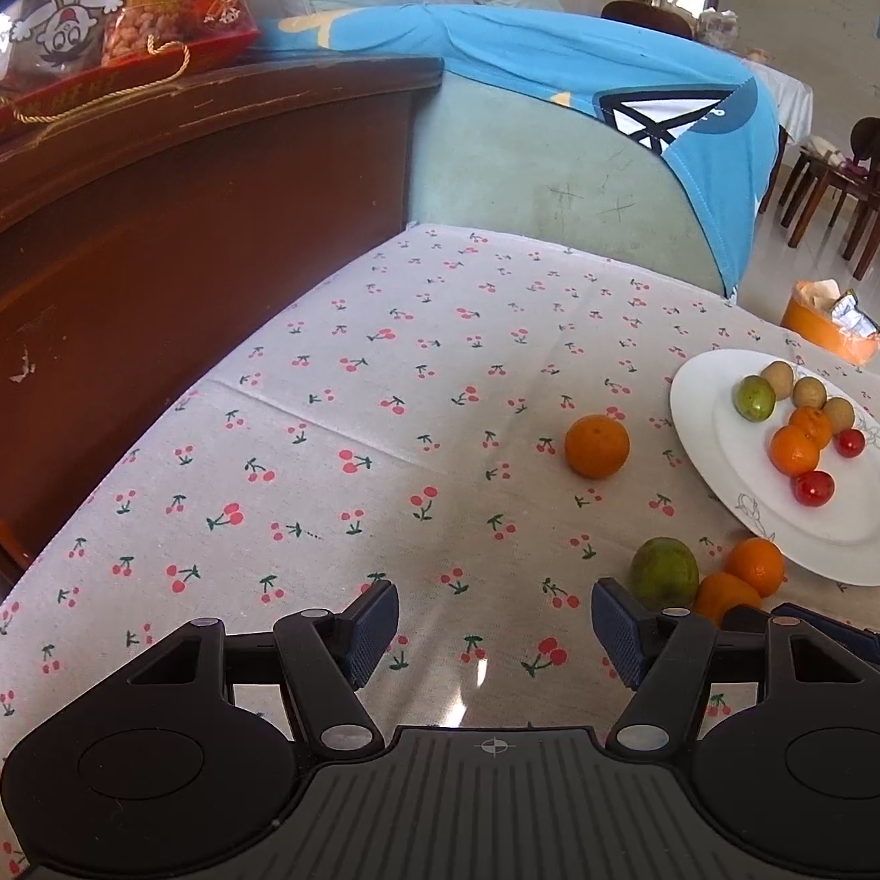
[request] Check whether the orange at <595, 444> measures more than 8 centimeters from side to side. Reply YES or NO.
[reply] NO
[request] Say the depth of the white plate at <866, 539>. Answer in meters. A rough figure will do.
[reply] 0.24 meters
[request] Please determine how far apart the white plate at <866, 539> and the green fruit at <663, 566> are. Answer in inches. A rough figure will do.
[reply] 6 inches
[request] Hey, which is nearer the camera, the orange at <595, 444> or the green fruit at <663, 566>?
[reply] The green fruit
